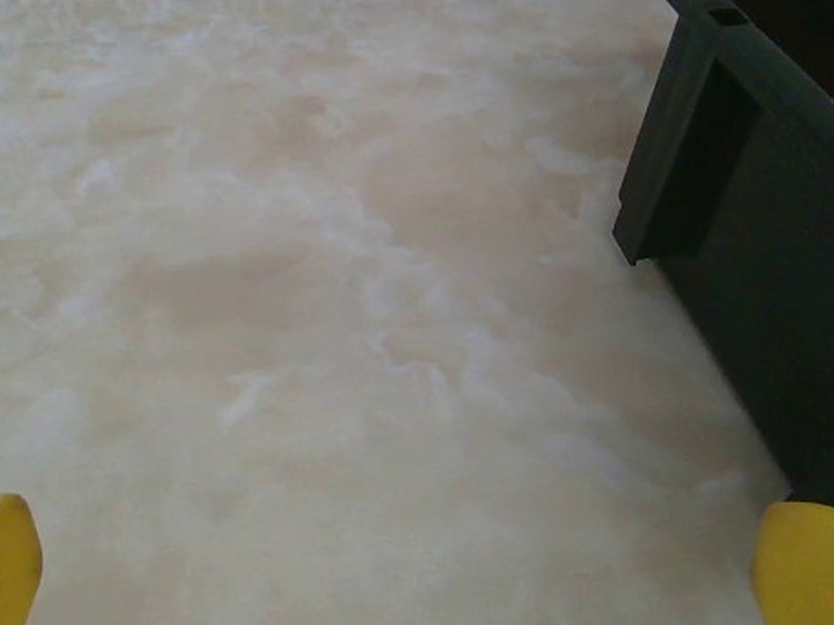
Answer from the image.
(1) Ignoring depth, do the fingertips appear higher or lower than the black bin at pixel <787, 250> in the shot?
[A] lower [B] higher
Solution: A
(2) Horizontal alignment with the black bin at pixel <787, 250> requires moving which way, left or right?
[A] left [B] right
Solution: B
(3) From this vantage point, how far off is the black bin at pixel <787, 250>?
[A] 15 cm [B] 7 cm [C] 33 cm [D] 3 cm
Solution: A
